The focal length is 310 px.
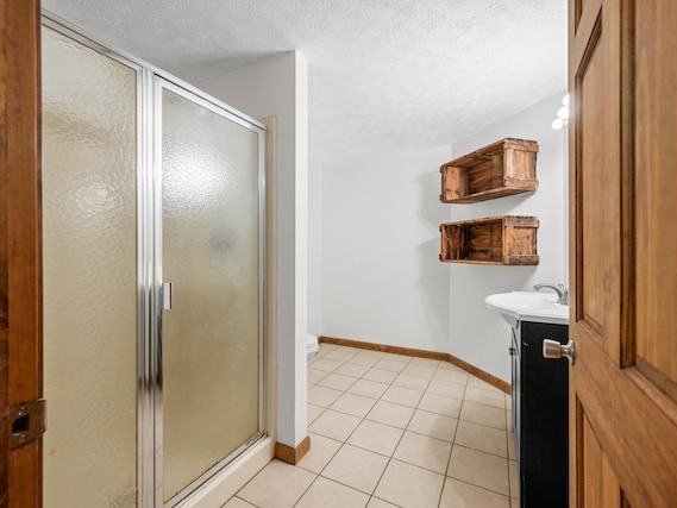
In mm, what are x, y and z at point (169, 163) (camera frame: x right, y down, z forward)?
(-700, -375, 1276)

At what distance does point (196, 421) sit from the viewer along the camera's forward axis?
1.38 m

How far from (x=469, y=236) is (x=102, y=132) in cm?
274

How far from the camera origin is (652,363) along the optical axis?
1.34 feet

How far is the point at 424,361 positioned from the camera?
3237 millimetres

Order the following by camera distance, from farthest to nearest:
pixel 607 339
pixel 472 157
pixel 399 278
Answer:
pixel 399 278, pixel 472 157, pixel 607 339

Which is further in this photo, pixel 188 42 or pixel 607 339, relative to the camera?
pixel 188 42

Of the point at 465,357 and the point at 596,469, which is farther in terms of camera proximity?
the point at 465,357

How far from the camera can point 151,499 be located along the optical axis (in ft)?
3.86

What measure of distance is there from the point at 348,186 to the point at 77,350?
10.3ft

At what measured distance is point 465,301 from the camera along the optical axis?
9.66 feet

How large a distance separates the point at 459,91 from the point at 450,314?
207 cm

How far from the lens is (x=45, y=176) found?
88 cm

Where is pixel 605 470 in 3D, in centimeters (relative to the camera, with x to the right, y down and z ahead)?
(50, 41, 56)

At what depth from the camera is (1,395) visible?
1.42 ft

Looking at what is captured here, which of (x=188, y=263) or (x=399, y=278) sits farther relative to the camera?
(x=399, y=278)

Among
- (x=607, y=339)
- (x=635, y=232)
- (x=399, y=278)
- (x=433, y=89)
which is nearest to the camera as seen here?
(x=635, y=232)

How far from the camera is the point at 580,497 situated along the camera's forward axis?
75 centimetres

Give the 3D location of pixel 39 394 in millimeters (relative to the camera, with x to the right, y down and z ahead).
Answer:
(-486, 229, 504)

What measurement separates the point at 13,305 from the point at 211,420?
1.23m

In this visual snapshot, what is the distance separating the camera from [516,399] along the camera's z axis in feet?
5.44

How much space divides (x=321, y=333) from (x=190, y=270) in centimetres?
276

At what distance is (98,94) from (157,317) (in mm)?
808
